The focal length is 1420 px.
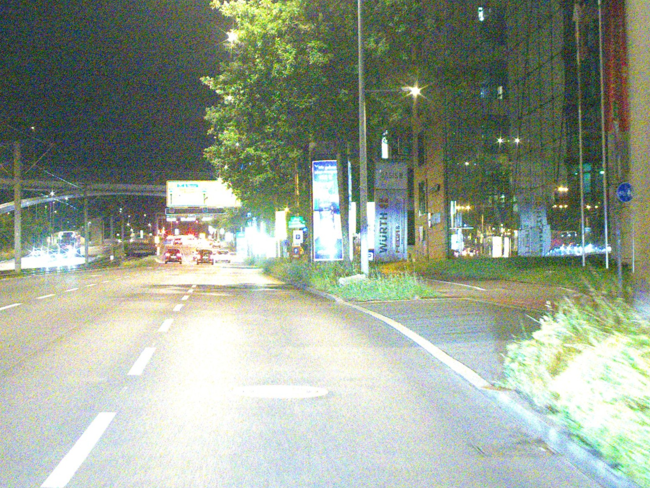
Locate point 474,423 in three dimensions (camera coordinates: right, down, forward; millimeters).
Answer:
(1136, 1352, 10830)

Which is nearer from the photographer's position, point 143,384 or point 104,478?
point 104,478

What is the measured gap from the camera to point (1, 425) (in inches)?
410

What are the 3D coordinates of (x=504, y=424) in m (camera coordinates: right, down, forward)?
(1.37, 1.36, 10.86)

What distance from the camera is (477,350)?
1626 cm

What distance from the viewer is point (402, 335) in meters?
19.3

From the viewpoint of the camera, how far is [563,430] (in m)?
9.70

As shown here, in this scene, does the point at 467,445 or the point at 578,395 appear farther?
the point at 467,445

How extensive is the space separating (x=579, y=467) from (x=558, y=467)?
0.13 metres

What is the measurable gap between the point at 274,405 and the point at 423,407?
1241 mm

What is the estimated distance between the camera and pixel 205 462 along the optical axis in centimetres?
899

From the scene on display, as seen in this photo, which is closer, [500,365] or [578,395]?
[578,395]

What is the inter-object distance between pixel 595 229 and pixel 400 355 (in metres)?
25.5

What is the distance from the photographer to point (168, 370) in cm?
1446

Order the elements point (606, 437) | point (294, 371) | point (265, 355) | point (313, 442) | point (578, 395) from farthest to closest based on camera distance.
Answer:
1. point (265, 355)
2. point (294, 371)
3. point (313, 442)
4. point (578, 395)
5. point (606, 437)

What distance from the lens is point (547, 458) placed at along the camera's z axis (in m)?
9.36

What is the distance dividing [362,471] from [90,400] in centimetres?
382

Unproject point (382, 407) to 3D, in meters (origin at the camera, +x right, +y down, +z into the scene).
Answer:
(0.48, 1.34, 11.78)

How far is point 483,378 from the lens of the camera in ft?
44.4

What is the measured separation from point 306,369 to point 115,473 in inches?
243

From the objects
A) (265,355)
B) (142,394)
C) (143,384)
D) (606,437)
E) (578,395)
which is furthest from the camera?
(265,355)

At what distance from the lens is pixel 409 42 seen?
41.4 metres

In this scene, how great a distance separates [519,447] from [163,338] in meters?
9.45
